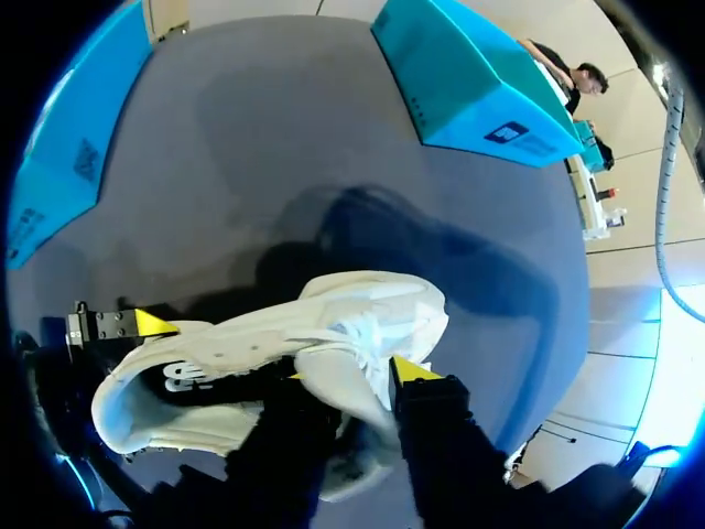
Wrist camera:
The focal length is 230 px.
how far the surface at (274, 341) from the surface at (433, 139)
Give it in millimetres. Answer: About 275 mm.
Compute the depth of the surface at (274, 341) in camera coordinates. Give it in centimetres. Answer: About 9.9 cm.
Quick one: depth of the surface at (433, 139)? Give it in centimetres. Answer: About 24.6 cm.
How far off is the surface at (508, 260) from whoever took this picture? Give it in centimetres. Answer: About 31.0 cm.
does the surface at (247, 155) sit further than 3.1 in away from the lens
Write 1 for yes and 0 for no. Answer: 1
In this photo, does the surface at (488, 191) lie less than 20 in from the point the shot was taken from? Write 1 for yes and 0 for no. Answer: 1
